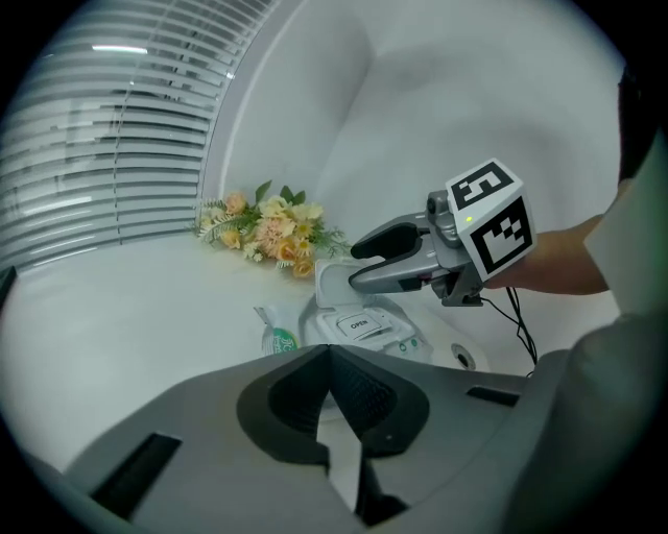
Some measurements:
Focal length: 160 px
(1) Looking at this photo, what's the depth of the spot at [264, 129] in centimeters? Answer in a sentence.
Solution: The z-distance from the camera to the spot at [264, 129] is 24.0 centimeters.
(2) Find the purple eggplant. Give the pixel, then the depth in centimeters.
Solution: I can't tell, because I don't see any purple eggplant.
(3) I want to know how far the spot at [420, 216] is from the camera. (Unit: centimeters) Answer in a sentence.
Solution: In camera coordinates, the spot at [420, 216] has a depth of 18.6 centimeters.
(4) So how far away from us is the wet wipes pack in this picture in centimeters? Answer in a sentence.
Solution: Relative to the camera, the wet wipes pack sits at a depth of 15.2 centimeters.
